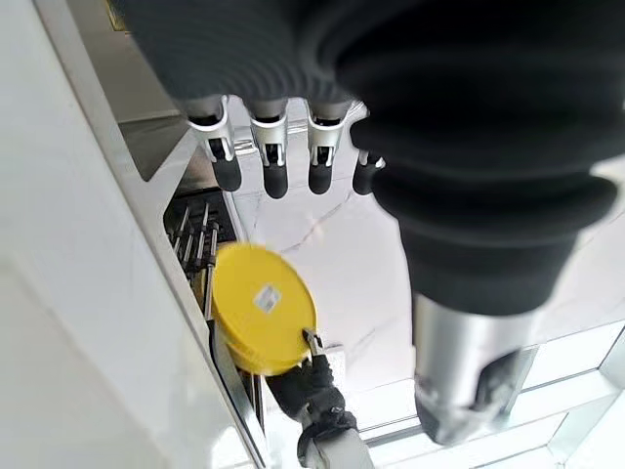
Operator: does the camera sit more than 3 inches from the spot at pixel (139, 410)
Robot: yes
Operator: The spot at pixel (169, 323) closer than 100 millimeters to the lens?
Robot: no
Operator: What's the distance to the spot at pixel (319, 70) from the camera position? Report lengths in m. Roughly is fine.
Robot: Looks like 0.06 meters.
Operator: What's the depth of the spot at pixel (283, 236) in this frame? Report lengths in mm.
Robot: 777 millimeters, roughly.
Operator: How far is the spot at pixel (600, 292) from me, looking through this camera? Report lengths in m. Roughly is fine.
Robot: The spot at pixel (600, 292) sits about 1.19 meters away.
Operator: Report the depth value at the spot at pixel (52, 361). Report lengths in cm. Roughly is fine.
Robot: The camera is 12 centimeters from the spot at pixel (52, 361).
